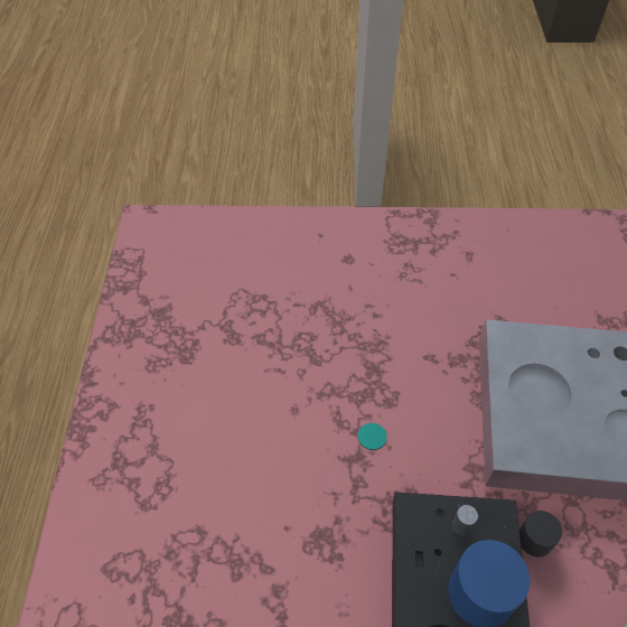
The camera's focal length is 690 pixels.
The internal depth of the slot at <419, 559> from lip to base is 4 millimeters.
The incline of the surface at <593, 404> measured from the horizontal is 0 deg.
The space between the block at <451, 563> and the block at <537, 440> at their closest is 19 millimeters.
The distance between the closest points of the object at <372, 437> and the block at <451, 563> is 48 millimeters.
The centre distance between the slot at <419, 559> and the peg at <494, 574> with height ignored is 48 millimeters.
